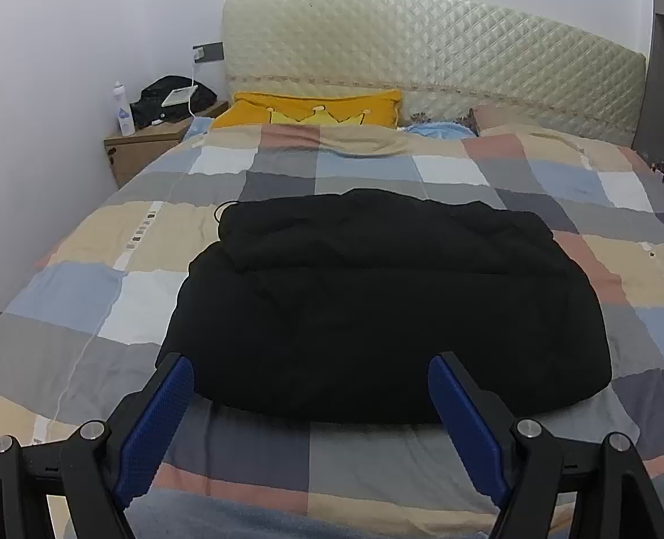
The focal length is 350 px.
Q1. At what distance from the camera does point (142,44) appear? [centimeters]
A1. 122.7cm

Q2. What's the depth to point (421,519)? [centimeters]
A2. 28.5cm

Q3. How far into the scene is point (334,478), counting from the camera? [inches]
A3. 12.8in

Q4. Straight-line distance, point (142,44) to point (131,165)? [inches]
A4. 25.2in

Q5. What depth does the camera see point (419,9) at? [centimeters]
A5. 97.1cm

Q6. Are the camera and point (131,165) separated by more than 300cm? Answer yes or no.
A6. No

